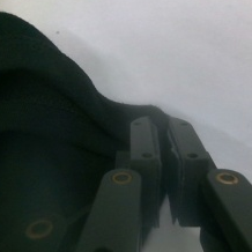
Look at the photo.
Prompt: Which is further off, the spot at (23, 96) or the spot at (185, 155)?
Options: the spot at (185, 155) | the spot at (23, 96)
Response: the spot at (23, 96)

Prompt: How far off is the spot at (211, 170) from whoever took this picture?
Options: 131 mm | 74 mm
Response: 74 mm

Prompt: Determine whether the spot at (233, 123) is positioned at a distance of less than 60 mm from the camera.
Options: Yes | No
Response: No

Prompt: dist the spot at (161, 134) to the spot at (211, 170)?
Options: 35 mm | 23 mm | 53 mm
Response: 35 mm

